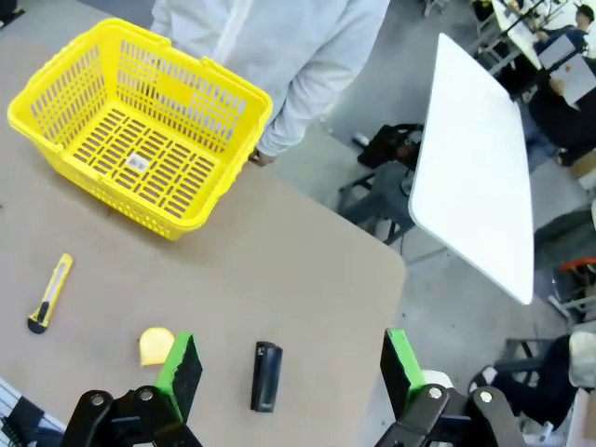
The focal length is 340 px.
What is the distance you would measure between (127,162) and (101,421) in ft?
1.82

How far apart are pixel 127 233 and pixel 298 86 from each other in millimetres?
428

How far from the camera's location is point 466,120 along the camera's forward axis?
1.05 meters

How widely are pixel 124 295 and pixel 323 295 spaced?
1.124ft

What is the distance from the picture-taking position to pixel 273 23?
0.48m

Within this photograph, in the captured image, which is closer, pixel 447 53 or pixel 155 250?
pixel 155 250

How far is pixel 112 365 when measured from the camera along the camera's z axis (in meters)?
0.47

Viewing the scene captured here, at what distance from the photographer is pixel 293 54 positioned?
0.54 meters

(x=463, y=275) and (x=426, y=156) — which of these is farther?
(x=463, y=275)

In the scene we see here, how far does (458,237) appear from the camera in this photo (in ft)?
2.81

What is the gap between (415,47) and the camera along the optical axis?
7.861 ft

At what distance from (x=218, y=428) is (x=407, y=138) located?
1638mm

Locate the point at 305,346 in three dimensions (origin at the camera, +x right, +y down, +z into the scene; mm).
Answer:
(25, 190, 553)

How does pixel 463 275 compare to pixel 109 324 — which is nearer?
pixel 109 324

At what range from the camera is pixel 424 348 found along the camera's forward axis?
5.683 feet

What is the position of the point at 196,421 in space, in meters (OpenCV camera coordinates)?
(-0.151, 0.300, 0.475)

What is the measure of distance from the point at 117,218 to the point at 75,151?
6.04 inches

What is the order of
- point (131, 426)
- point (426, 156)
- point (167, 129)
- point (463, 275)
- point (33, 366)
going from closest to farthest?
point (131, 426), point (33, 366), point (167, 129), point (426, 156), point (463, 275)

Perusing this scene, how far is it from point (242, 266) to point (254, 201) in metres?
0.12

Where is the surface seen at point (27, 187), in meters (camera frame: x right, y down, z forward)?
(-0.516, -0.092, 0.519)

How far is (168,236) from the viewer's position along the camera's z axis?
527 mm

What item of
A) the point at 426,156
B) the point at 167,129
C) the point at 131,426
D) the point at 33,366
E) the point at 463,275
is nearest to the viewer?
the point at 131,426

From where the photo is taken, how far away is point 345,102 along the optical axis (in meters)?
1.98
